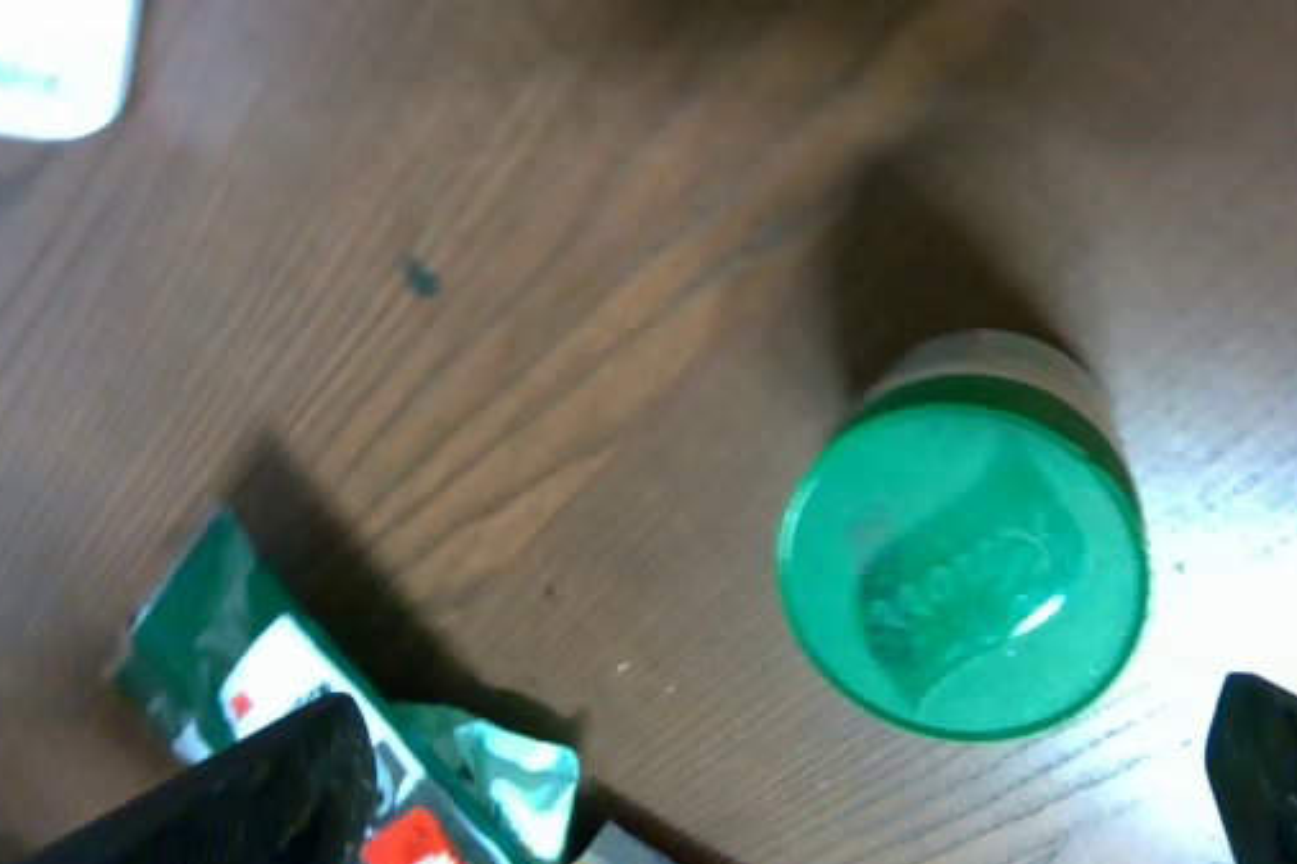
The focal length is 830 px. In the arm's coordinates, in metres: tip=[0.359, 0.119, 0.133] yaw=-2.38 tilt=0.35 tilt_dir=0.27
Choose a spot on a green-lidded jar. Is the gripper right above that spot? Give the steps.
Green-lidded jar: pixel (962, 547)
Going straight down, the gripper lands at: (878, 568)
Offset right in the picture ≈ 0.015 m
Offset up in the picture ≈ 0.005 m
Picture right, in the arm's axes = (cos(yaw), sin(yaw)) = (cos(-2.38), sin(-2.38)) = (-0.724, -0.690)
Picture up, in the arm's axes = (-sin(yaw), cos(yaw)) = (0.690, -0.724)
Move = offset right × picture right + offset up × picture up = 0.015 × (-0.724, -0.690) + 0.005 × (0.690, -0.724) = (-0.007, -0.014) m
New position = tip + move = (0.359, 0.119) + (-0.007, -0.014) = (0.352, 0.105) m
Distance to move = √((-0.007)² + (-0.014)²) = 0.016 m
Lined up (within 0.02 m)? 0.016 < 0.02, so yes
